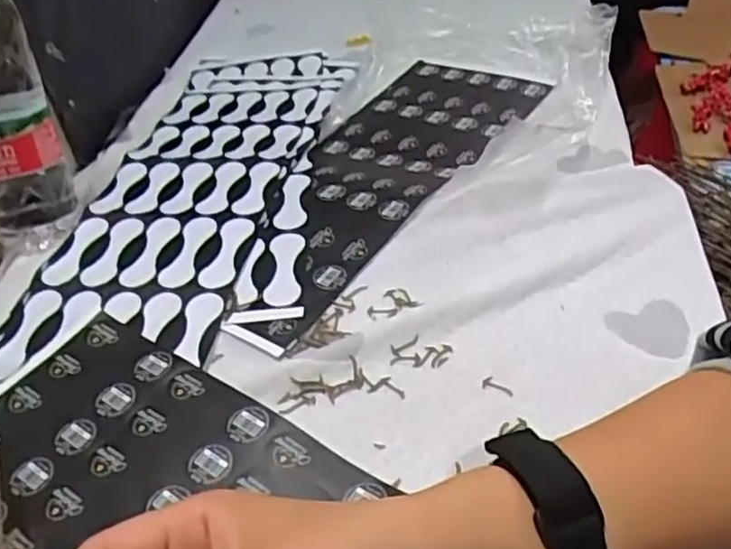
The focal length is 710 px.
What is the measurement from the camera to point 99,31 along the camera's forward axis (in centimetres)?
66.8

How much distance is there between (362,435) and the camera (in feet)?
1.256

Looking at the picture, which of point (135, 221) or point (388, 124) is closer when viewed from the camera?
point (135, 221)

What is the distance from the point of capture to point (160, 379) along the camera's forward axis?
1.372ft

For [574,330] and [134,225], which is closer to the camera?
[574,330]

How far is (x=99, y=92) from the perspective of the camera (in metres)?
0.669

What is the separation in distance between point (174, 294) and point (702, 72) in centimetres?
89.4

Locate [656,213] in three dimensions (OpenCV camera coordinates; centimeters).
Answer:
(20.2, -4.2, 48.6)

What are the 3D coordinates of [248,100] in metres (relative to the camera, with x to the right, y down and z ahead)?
(-0.115, -0.171, 0.700)

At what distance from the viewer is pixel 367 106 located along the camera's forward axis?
67.2 cm

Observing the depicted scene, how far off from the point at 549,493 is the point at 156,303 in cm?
29.8

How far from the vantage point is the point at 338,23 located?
0.932 metres

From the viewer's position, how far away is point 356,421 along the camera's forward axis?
39.1 centimetres

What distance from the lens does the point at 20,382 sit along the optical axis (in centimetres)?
43.0

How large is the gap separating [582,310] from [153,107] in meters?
0.481

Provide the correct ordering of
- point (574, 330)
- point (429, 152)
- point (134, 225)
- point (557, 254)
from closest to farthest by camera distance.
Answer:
1. point (574, 330)
2. point (557, 254)
3. point (134, 225)
4. point (429, 152)

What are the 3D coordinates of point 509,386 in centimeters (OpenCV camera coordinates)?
(8.1, 6.3, 39.6)

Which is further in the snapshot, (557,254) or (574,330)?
(557,254)

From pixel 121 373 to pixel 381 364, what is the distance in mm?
155

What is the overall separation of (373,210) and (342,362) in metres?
0.144

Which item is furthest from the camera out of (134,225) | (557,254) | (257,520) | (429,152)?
(429,152)

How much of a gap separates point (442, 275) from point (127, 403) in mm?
210

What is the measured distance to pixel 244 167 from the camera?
1.921 ft
